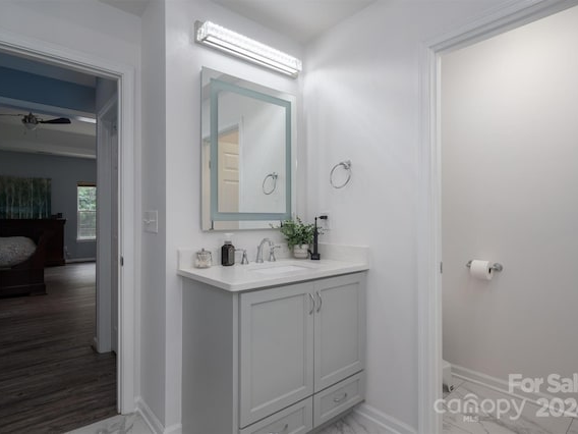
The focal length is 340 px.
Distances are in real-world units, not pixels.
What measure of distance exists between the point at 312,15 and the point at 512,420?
282 centimetres

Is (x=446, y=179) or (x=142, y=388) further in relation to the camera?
(x=446, y=179)

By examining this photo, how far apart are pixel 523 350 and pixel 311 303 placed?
1.61m

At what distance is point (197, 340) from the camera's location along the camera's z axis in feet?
5.75

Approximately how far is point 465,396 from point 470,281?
0.79m

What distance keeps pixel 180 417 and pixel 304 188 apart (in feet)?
5.45

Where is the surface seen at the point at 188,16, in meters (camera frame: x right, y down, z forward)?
(-0.59, -1.18, 1.99)

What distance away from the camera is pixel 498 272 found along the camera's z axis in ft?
7.90

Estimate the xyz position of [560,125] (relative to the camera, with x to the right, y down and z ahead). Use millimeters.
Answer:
(1706, -573, 2134)

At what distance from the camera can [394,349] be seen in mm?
1963

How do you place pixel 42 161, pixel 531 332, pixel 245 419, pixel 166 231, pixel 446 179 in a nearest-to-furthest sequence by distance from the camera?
1. pixel 245 419
2. pixel 166 231
3. pixel 531 332
4. pixel 446 179
5. pixel 42 161

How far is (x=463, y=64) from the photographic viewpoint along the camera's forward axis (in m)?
2.57

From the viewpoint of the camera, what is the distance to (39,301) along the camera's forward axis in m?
4.85

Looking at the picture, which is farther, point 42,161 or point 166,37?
point 42,161

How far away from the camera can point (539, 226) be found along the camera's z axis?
2.21m

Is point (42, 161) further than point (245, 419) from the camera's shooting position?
Yes

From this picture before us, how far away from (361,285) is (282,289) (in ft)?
2.12

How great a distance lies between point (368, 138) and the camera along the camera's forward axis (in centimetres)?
212

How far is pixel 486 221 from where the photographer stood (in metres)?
2.46

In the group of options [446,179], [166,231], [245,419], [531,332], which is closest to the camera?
[245,419]

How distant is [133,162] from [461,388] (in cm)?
273

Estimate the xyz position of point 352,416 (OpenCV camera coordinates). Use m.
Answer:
(0.39, 1.24, 2.10)

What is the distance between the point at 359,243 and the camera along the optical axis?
7.14 feet
